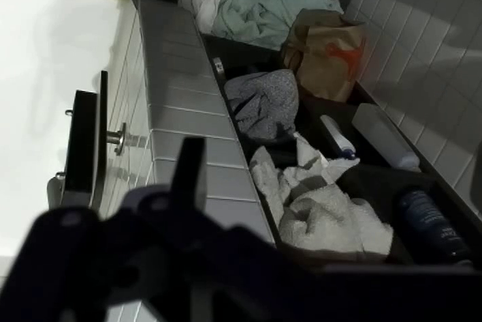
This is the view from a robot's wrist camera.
Is the brown paper bag at (323, 46)'s width bigger than 42 cm?
no

Give the 3D distance separating the brown paper bag at (323, 46) and the grey cloth at (263, 91). (in cm)
The segment joining the brown paper bag at (323, 46) and the grey cloth at (263, 91) has a length of 25.7 cm.

Ranking the brown paper bag at (323, 46) and the grey cloth at (263, 91) by distance from the camera, which comes out farther?
Ranking the brown paper bag at (323, 46) and the grey cloth at (263, 91) by depth, the farther comes out as the brown paper bag.

